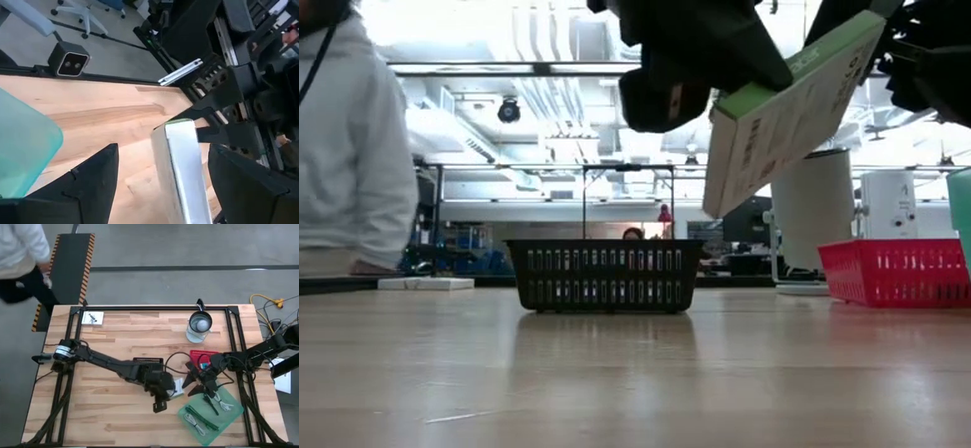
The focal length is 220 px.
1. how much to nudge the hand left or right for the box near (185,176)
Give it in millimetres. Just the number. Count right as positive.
9
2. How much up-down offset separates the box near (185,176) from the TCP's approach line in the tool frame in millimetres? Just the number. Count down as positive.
12
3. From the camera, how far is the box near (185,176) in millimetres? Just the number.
112
